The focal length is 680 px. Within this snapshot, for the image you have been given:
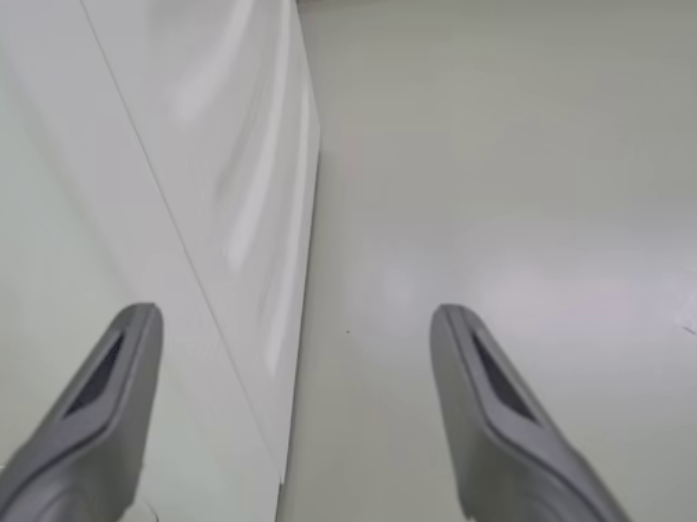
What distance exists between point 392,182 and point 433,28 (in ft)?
1.04

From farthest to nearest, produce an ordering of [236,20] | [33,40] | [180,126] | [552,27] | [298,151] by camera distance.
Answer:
1. [552,27]
2. [298,151]
3. [236,20]
4. [180,126]
5. [33,40]

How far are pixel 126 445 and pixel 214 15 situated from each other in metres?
0.34

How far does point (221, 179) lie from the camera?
0.37m

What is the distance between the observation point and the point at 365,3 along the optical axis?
3.315 feet

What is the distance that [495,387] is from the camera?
0.09 meters

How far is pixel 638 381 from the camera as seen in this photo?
51.1 cm

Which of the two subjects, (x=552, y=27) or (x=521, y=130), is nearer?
(x=521, y=130)

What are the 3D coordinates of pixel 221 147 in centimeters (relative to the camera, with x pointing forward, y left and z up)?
(37.3, 7.1, 6.2)

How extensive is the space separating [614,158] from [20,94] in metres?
0.61

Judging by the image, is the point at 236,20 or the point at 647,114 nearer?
the point at 236,20

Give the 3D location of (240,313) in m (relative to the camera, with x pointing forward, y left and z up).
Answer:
(0.388, 0.063, -0.031)

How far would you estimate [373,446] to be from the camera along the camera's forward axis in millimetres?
498

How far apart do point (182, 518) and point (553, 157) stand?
0.50 meters

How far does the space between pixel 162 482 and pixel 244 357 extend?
8.1 centimetres

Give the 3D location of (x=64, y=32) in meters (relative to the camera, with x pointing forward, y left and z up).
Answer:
(0.208, 0.090, 0.073)

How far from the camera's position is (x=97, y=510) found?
7.9cm

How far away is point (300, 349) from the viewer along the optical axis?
0.57 meters

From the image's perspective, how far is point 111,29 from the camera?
24.2cm

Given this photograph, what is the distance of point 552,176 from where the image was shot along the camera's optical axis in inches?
26.90

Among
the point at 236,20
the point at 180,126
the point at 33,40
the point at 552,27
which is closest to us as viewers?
the point at 33,40

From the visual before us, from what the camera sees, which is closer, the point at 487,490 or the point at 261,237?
the point at 487,490

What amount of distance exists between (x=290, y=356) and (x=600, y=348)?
0.23 m
